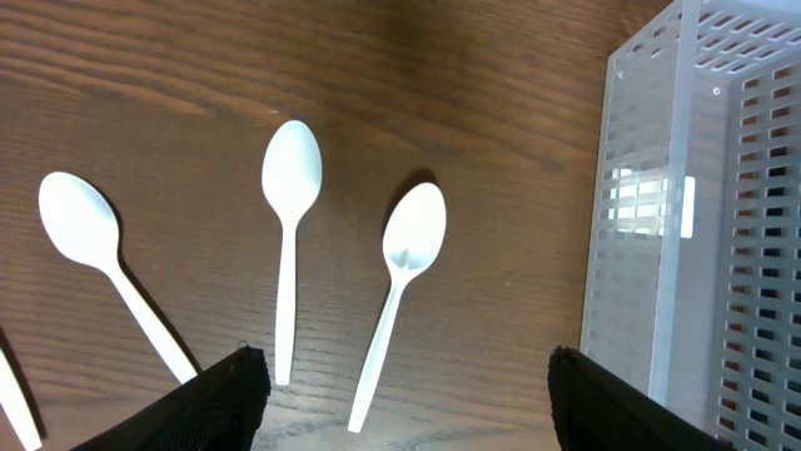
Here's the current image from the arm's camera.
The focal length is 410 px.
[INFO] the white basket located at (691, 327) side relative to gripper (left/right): right
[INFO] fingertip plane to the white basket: 0.167m
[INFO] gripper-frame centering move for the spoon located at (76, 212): 0.198m left, 0.028m down
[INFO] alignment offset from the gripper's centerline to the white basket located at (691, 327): 0.215m right, 0.128m down
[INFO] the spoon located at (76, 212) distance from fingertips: 0.252m
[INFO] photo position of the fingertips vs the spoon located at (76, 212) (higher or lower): lower
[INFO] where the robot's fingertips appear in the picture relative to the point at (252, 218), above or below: below
